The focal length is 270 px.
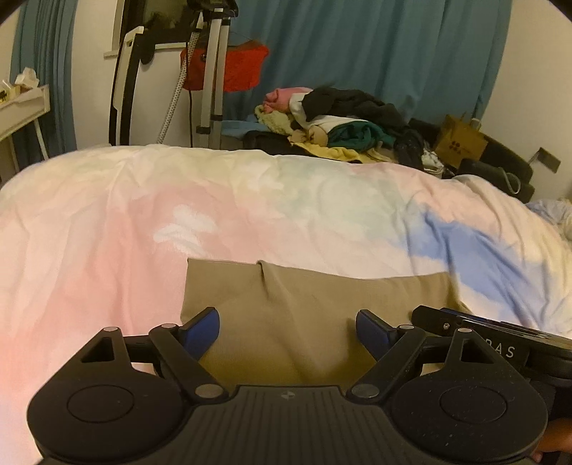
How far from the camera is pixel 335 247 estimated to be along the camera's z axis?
0.923 ft

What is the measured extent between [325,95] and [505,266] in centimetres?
87.4

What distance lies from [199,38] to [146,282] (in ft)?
2.883

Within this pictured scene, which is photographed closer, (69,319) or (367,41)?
(69,319)

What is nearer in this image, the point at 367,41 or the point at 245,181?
the point at 245,181

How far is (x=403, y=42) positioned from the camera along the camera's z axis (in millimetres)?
1024

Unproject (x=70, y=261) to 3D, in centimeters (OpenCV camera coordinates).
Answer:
(-19.9, 1.3, 18.0)

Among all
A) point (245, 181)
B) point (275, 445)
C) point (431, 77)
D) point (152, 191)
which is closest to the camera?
point (275, 445)

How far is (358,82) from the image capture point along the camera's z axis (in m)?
1.214

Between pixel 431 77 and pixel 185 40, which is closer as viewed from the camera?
pixel 185 40

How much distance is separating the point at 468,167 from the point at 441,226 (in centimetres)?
79.6

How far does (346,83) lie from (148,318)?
1.464 meters

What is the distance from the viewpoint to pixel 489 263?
32.0cm

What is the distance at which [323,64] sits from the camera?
1.134 m

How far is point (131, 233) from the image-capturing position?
0.226 m

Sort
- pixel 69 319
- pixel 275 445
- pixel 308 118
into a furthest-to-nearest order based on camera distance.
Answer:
pixel 308 118 > pixel 69 319 > pixel 275 445

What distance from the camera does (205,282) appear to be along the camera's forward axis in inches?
5.89

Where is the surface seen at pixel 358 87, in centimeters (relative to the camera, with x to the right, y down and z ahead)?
(37.7, -87.5, 123.1)

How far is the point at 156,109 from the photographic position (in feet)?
3.987

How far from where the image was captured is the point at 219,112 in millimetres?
946

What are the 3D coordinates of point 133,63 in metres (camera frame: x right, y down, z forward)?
(-0.529, -0.620, 0.620)

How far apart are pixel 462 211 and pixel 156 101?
4.976 ft

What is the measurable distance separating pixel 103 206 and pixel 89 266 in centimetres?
8.8
